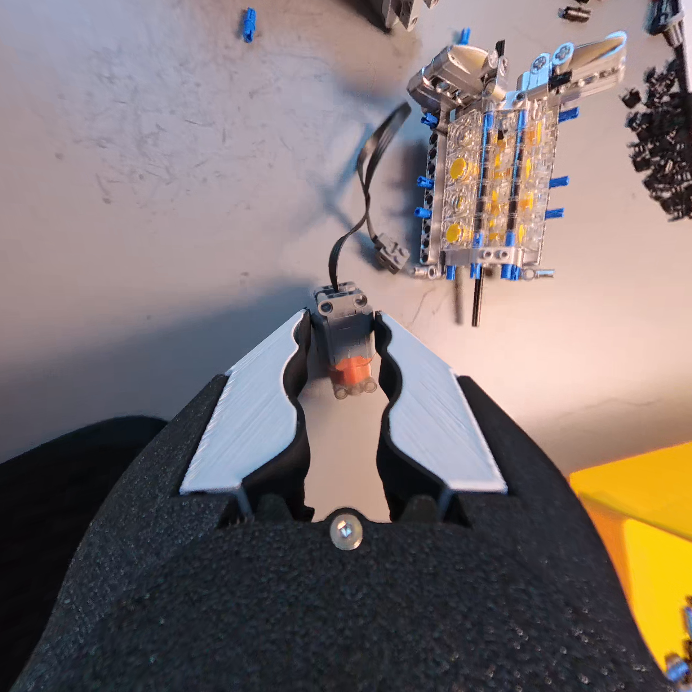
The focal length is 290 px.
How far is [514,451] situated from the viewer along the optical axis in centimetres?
7.1

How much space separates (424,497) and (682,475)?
21.4 centimetres

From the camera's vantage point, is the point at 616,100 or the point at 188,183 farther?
the point at 616,100

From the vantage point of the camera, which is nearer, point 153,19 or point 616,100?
point 153,19

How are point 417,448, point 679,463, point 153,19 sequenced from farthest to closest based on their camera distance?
point 679,463
point 153,19
point 417,448

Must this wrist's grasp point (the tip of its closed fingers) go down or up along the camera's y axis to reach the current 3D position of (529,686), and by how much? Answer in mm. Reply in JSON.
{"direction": "down", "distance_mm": 58}

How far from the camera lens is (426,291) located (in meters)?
0.18

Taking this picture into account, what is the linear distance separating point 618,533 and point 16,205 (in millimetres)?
351

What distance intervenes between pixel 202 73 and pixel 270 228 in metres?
0.09

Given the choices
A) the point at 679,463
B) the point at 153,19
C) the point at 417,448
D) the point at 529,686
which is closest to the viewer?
the point at 529,686

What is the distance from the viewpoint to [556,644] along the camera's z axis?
40mm

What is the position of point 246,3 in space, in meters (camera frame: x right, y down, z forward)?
(-0.054, -0.187, 0.159)

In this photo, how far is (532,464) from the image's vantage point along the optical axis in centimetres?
6.8

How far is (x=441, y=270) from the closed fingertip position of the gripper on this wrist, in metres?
0.07

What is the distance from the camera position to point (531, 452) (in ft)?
0.23

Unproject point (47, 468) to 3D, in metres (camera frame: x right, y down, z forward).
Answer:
(-0.147, 0.060, 0.142)

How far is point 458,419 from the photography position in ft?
0.26

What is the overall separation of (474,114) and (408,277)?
0.08 m

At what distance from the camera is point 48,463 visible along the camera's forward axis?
5.64 inches

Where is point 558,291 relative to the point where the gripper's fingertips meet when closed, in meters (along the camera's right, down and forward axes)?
(0.140, -0.021, 0.039)

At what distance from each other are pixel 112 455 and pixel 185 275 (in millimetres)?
100

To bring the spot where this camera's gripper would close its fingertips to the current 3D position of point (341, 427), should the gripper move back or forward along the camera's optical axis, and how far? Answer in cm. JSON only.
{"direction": "forward", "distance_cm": 2.6}

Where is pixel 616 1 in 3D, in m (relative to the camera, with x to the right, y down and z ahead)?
(0.172, -0.220, 0.185)

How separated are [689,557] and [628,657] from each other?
284mm

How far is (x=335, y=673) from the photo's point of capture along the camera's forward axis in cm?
3.8

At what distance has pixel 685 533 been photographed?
12.5 cm

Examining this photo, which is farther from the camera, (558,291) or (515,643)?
(558,291)
